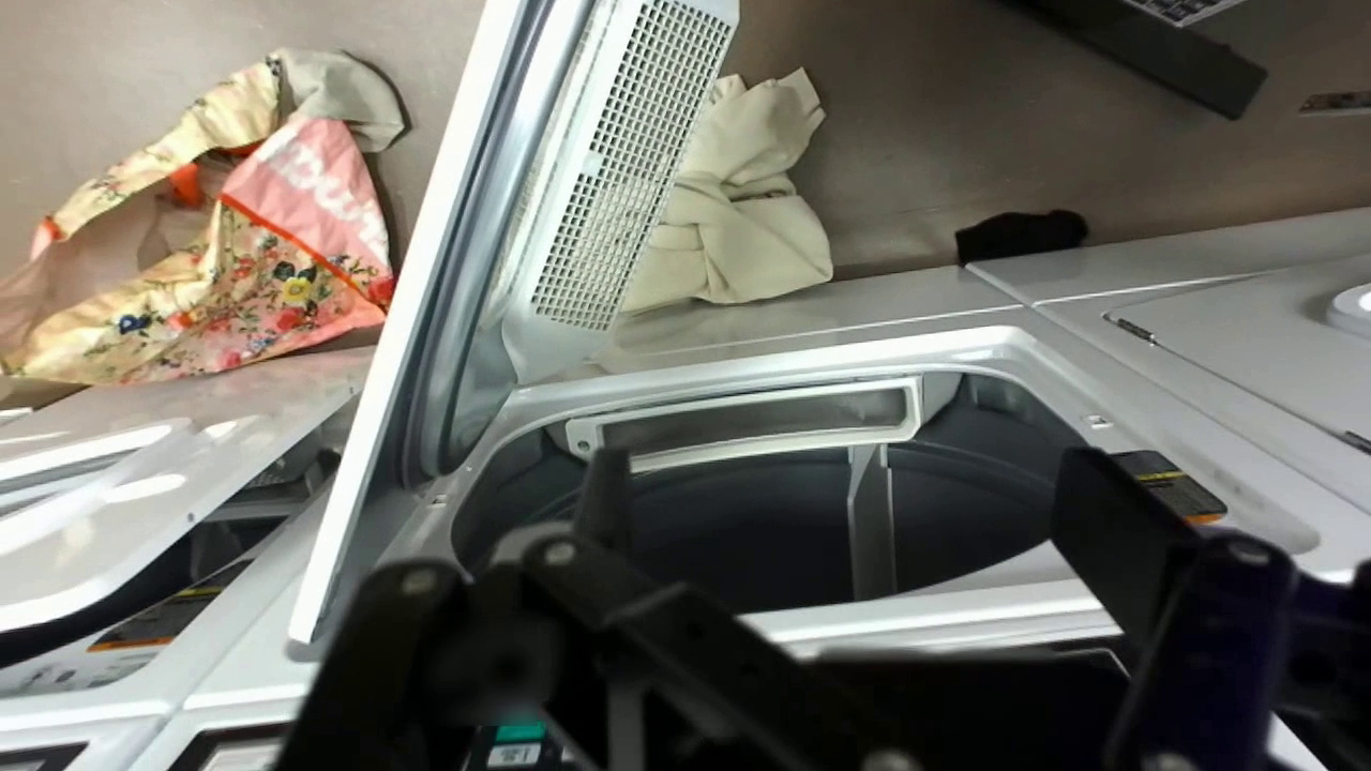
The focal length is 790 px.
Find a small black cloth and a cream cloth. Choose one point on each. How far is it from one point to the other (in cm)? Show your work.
Small black cloth: at (1024, 236), depth ≈ 117.4 cm
Cream cloth: at (749, 236), depth ≈ 113.3 cm
Difference in the image plane ≈ 41.4 cm
Depth difference = 117.4 - 113.3 = 4.1 cm
Total distance = sqrt(difference in the image plane^2 + depth difference^2) = sqrt(41.4^2 + 4.1^2) = 41.6 cm
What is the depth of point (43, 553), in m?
0.537
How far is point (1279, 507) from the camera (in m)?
0.473
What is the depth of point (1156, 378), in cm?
67.6
